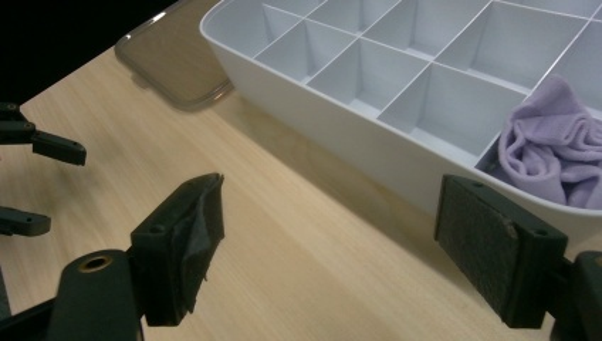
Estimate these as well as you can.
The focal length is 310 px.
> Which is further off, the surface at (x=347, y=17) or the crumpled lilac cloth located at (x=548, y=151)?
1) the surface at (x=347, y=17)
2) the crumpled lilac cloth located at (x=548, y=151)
1)
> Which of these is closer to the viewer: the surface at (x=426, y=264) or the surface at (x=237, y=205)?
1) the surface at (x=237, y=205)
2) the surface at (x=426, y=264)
2)
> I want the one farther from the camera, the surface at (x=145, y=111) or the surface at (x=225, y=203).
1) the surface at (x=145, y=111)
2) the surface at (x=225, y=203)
1)
